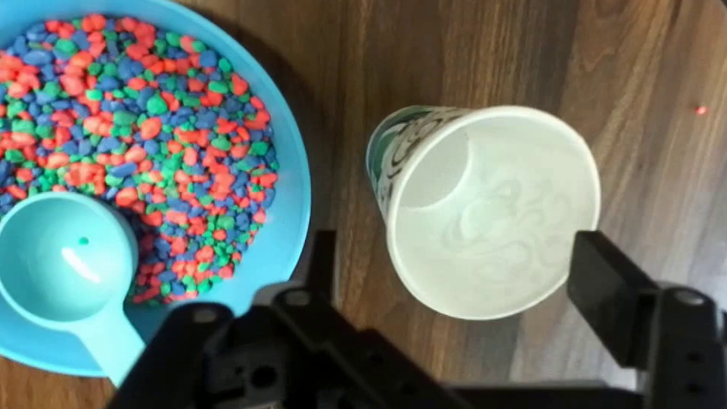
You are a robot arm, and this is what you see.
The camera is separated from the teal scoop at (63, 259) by 262 mm.
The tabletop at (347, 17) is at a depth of 293 mm.
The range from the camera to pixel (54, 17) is 226 mm.
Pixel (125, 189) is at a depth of 255 mm.
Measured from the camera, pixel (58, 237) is 258 mm away.
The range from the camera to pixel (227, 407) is 113 mm.
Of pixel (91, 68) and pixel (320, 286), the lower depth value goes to pixel (320, 286).
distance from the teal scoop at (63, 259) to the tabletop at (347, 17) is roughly 187 mm
